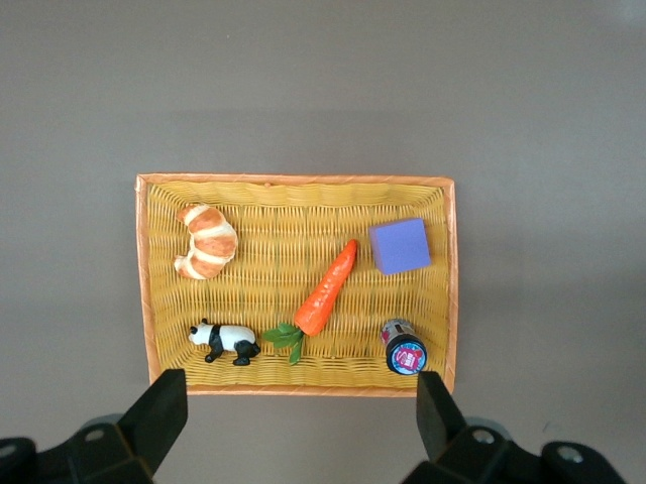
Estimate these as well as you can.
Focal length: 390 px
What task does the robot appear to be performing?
The robot appears to be positioned to pick up or place items in a basket.
Estimate how far point (103, 148) lies from point (180, 153) in the physical scene. Answer in centimetres. Just the number.
10.6
Distance of point (103, 148) from the lens in centimetres? Just the number.
53.5
Find out if the tray at (144, 272) is farther than 29 centimetres from the camera
True or false?
true
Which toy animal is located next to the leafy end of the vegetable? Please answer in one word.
Panda
Now find how far the tray at (144, 272) is from point (492, 466). Answer in centimetres. Just the number.
47.9
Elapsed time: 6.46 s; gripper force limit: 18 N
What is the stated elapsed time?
6.46 seconds
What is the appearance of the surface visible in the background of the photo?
A plain, smooth grey surface
